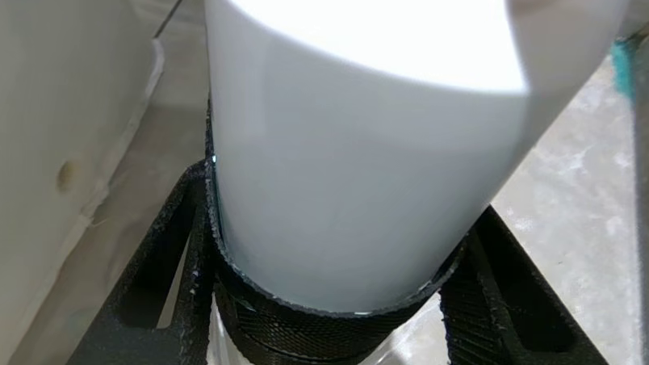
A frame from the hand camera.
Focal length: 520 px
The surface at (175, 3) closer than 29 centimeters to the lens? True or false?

False

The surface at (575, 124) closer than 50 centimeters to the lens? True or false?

True

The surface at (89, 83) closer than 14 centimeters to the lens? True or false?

False

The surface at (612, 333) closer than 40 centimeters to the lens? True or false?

True

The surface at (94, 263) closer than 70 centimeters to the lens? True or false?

True

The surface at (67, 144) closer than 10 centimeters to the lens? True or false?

False

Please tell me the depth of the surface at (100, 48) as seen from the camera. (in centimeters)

27.4 centimeters

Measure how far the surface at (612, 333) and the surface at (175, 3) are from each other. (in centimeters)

37.6 centimeters

